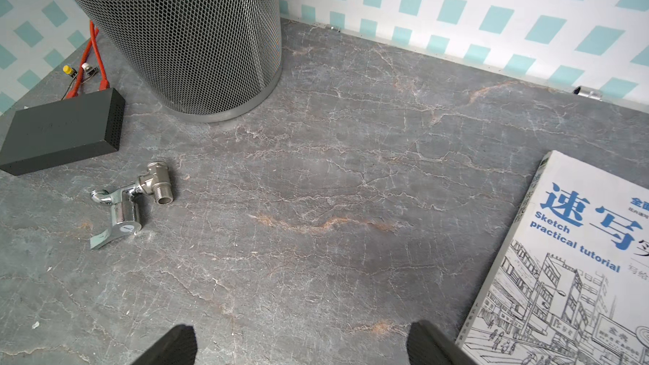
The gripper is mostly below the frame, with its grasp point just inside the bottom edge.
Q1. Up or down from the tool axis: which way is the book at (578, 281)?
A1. Down

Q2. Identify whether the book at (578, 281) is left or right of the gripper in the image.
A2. Right

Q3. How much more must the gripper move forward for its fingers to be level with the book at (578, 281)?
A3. 12.6cm

